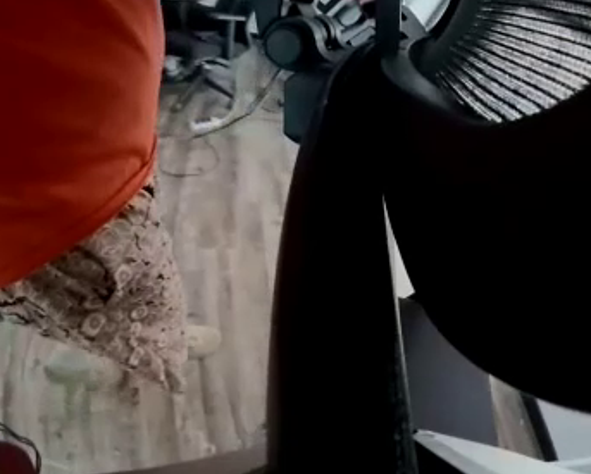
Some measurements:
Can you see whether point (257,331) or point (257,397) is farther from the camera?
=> Point (257,331) is further.
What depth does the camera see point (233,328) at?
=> Depth: 38.2in.
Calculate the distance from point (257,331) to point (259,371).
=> 6.0in or so.
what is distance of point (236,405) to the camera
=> Estimated at 30.7in.
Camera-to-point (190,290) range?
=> Roughly 40.8in from the viewpoint.
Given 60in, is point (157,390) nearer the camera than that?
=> yes
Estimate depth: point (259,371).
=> Approximately 34.5in.
